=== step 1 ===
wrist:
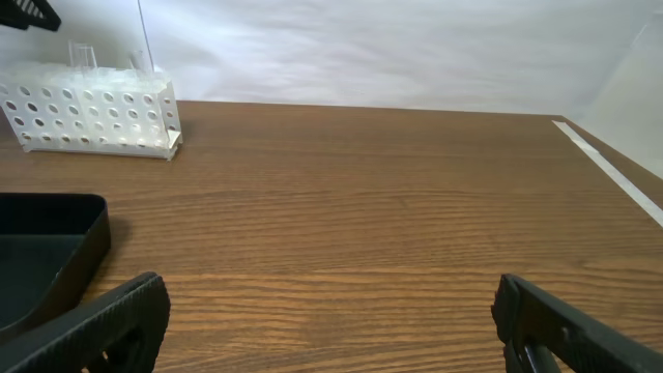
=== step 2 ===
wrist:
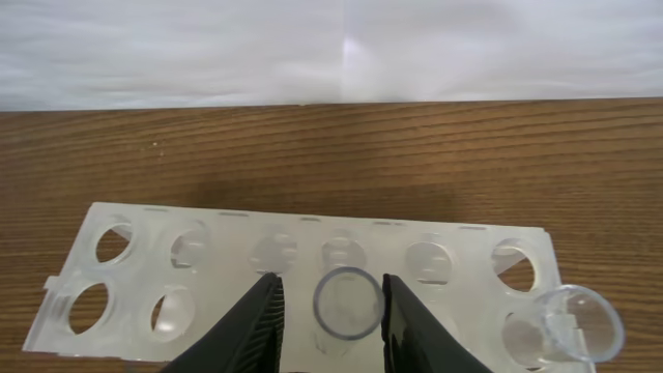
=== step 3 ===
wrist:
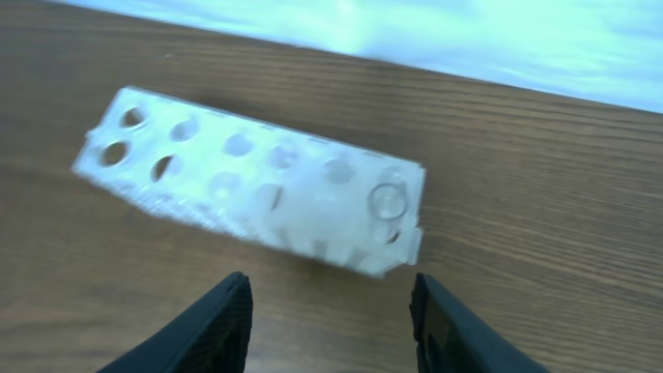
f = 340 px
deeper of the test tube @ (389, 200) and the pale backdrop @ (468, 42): The pale backdrop.
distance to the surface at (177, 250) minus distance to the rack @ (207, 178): 7.3 centimetres.
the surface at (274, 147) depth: 18.6 centimetres.
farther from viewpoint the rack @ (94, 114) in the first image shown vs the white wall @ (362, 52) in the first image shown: The white wall.
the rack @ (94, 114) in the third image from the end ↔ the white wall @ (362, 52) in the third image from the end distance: 39.8 centimetres.
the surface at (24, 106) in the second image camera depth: 28.1 centimetres.
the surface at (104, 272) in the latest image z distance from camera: 24.7 centimetres.
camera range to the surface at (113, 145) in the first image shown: 41.5 centimetres.
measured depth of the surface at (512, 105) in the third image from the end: 65.6 centimetres.
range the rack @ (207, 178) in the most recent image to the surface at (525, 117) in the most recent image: 28.3 centimetres.
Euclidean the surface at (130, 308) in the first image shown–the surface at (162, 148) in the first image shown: 38.5 centimetres.
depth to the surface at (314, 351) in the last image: 23.6 centimetres.
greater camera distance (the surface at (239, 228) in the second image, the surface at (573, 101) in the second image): The surface at (573, 101) in the second image.
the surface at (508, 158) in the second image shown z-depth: 25.0 centimetres.
